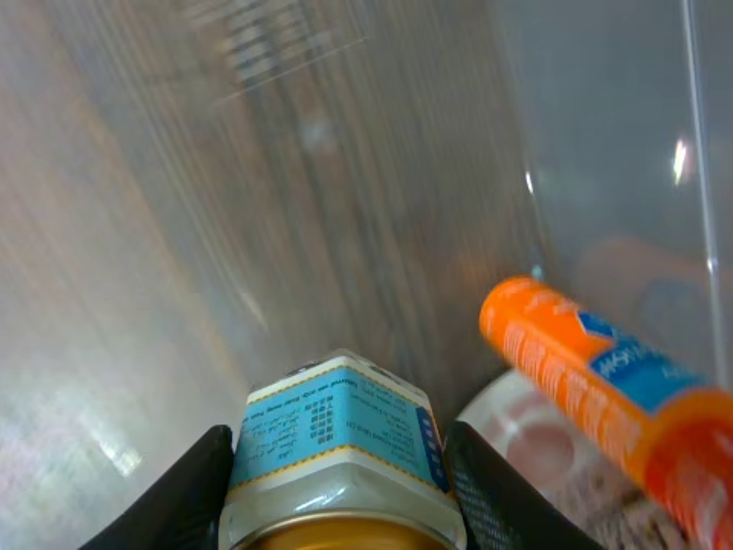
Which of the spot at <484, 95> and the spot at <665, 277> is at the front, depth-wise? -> The spot at <484, 95> is nearer the lens.
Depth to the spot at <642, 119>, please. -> Somewhere near 169 millimetres.
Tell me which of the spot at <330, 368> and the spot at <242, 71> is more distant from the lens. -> The spot at <242, 71> is the more distant one.
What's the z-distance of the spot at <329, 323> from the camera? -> Approximately 172 millimetres.
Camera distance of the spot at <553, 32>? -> It's roughly 153 millimetres from the lens.
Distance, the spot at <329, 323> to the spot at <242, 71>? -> They're about 84 millimetres apart.
